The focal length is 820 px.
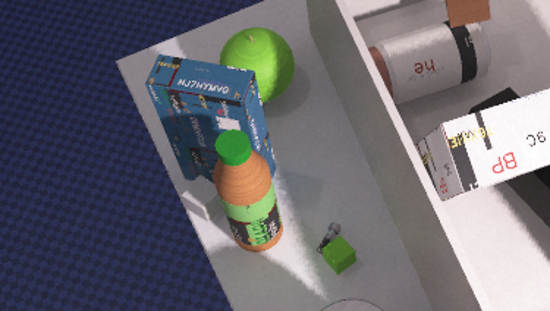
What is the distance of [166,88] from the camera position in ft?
2.480

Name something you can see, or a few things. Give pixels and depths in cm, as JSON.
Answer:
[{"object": "cube", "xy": [203, 198], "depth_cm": 84.3}, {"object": "block", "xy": [339, 254], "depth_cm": 79.5}, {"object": "jar", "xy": [431, 59], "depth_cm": 86.2}]

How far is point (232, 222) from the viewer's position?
0.796m

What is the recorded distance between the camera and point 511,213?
82.0 centimetres

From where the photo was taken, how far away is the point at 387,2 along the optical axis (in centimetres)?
97.6

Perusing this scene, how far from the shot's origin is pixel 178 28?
7.278ft

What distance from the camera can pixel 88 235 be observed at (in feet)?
6.229

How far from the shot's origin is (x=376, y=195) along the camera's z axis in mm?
854
